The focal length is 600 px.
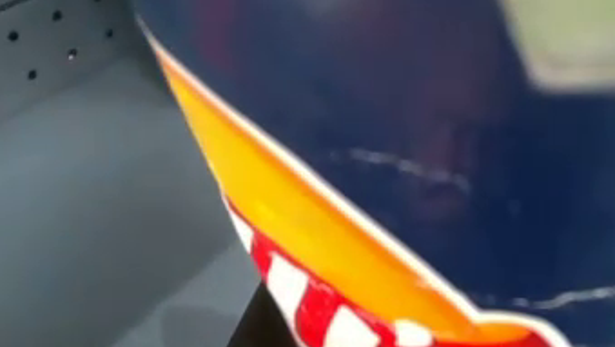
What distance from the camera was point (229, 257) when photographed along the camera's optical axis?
278 mm

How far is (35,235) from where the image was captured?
0.286 m

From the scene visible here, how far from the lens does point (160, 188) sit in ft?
1.010

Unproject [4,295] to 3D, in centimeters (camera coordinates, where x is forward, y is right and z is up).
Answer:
(26.5, -12.4, -5.1)

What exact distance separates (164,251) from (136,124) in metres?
0.091

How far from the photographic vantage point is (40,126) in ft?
1.106

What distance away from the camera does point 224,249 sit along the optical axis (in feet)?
0.922

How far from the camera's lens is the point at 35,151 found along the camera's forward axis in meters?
0.325

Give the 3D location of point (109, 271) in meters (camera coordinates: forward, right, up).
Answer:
(0.273, -0.085, -0.043)

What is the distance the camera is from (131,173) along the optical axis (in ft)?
1.033

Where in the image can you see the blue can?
(550, 240)

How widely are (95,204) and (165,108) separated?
0.076 metres

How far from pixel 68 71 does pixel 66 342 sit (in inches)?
6.91

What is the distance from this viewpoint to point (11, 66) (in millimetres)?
340

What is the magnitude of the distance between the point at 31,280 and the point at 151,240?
50mm
